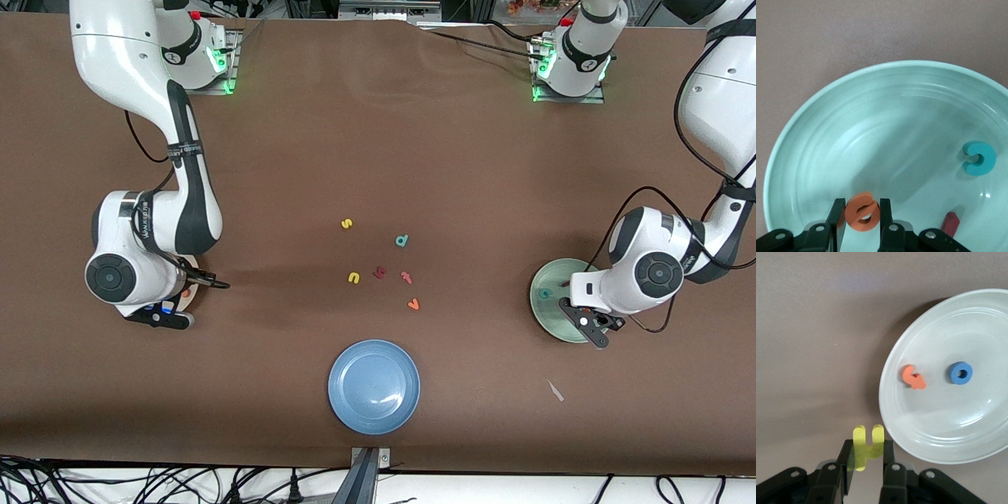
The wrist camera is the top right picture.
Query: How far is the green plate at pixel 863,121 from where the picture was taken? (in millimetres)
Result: 151 mm
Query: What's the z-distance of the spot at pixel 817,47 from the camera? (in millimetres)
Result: 149 mm
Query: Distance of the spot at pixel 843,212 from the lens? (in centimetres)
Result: 15.0 cm
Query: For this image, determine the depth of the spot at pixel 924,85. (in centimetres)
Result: 13.9 cm
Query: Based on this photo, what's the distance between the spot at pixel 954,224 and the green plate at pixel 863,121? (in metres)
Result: 0.105 m
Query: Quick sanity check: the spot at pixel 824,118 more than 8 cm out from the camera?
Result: yes
